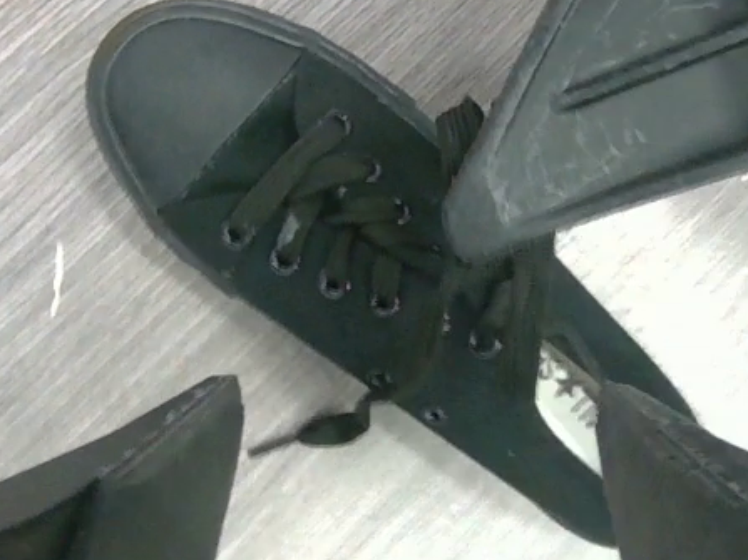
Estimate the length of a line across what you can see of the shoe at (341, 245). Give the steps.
Real span ≈ 18.4 cm
Edge pixels: (171, 1), (506, 482)
Span in the image = √((506 - 171)² + (482 - 1)²) = 586 px
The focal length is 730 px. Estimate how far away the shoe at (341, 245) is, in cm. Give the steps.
Depth = focal length × real span / span in the image = 730 × 18.4 / 586 = 22.9 cm
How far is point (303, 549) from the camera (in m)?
0.27
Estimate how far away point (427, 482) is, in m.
0.27
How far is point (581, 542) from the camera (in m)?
0.28
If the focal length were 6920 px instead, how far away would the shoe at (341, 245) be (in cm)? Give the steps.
Depth = focal length × real span / span in the image = 6920 × 18.4 / 586 = 217.3 cm
